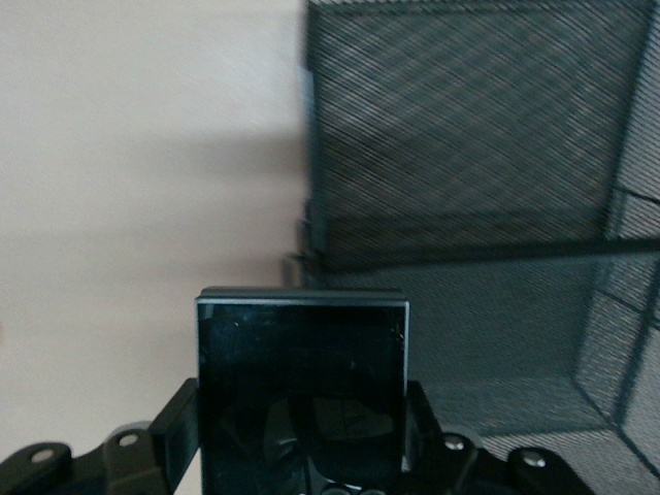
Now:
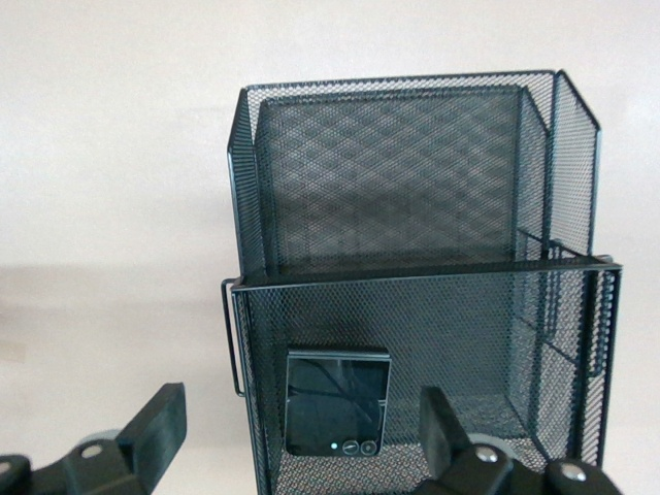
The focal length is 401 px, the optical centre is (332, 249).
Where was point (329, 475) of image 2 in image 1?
hidden
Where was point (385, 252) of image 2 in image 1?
[454, 211]
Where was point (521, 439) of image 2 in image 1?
[602, 429]
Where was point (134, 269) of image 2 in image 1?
[140, 229]
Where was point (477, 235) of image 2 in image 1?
[567, 192]
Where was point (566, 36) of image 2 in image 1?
out of view
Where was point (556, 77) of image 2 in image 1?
out of view
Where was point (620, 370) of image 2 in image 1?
out of view
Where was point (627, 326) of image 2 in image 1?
out of view
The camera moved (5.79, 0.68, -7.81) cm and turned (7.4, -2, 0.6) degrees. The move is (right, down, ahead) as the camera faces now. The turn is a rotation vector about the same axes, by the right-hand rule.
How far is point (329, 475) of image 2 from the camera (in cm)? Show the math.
Same point in image 1: hidden, so can't triangulate
Depth by eye ≈ 34.2 cm
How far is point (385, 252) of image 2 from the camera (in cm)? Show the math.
Same point in image 1: (454, 211)
Lens distortion: small
With the camera's turn undone = (454, 211) rotated by (-7.4, 2, -0.6) degrees = (469, 261)
Parallax in x = 469 - 385 = 84 px
Pixels from centre = 469 - 332 = 137 px
Depth = (focal length · move right - pixels from centre · move ahead) / parallax = (401 · 5.79 - 137 · (-7.81)) / 84 = (2321.79 - (-1069.97)) / 84 = 3391.76 / 84 = 40.4 cm
